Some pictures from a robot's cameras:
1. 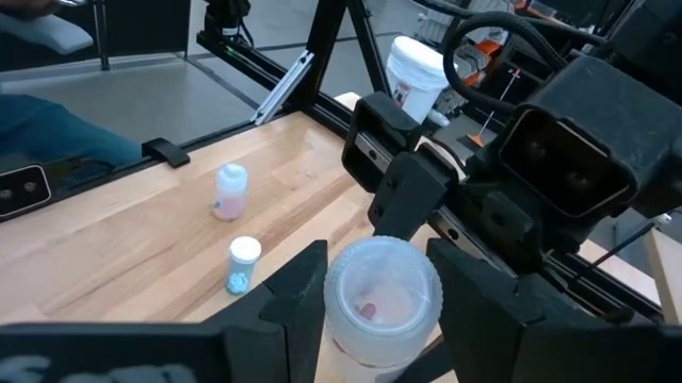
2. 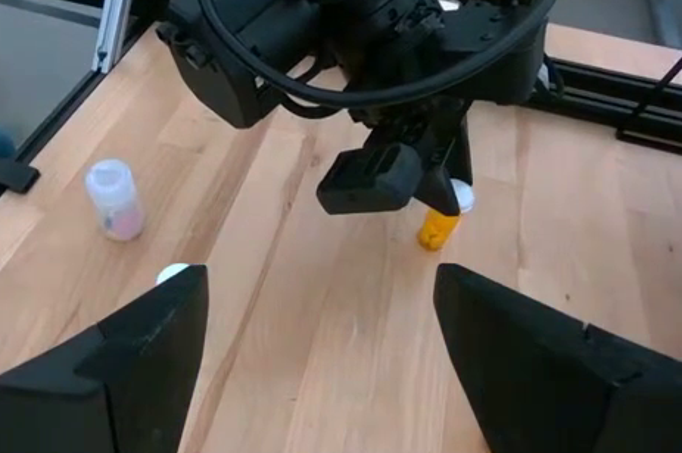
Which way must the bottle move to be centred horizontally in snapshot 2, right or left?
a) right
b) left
a)
